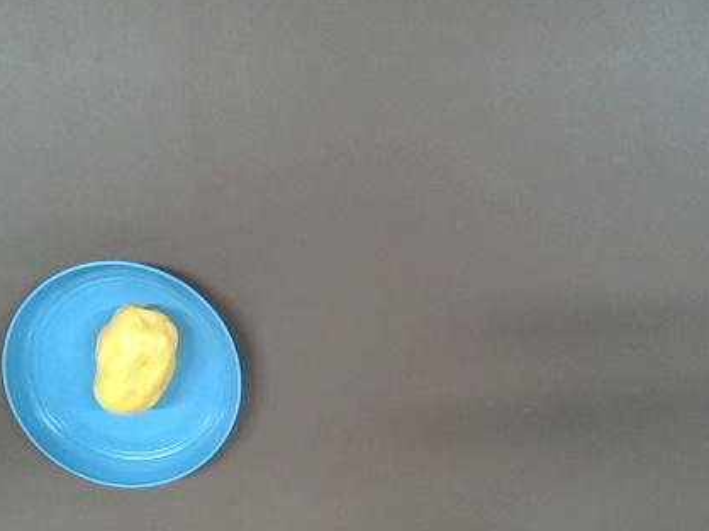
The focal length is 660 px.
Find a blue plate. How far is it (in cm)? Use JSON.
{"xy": [148, 448], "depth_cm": 57.4}
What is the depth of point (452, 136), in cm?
51.3
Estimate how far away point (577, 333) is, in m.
0.55
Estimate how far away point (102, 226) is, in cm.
53.1
